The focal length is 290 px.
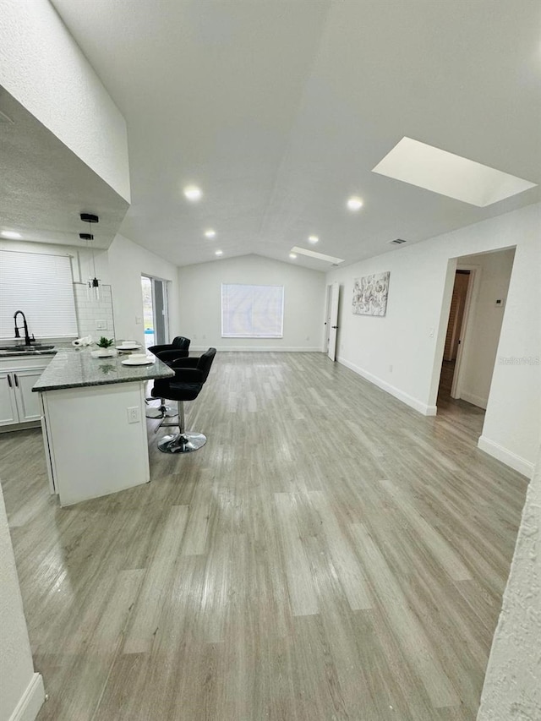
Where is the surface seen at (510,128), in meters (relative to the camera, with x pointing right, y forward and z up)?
(1.43, 1.72, 1.37)

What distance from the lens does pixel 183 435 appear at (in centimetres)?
299

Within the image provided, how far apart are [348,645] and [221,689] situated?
0.56m

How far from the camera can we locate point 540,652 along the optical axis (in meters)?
0.49

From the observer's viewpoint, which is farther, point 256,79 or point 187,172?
point 187,172

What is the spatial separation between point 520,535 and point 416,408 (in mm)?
4103

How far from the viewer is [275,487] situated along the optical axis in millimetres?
2391

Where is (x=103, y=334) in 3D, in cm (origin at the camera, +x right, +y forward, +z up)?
(-239, 416, 37)

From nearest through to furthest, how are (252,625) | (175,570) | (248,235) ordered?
(252,625) < (175,570) < (248,235)

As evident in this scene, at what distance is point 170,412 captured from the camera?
3.86 metres

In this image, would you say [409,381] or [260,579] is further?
[409,381]

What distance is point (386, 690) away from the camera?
114cm

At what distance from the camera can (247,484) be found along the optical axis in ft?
7.92

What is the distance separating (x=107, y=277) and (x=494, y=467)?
506 cm

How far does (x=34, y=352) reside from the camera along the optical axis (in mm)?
3186

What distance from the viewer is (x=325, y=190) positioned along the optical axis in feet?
10.4

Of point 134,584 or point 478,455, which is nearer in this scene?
point 134,584

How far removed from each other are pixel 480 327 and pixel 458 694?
4541mm

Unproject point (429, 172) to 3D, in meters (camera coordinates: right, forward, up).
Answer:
(1.47, 2.69, 1.73)

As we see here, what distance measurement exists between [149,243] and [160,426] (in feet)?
11.5

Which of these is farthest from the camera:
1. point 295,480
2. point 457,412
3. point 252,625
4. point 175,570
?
point 457,412

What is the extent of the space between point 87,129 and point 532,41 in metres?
2.10

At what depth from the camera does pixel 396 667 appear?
4.00ft
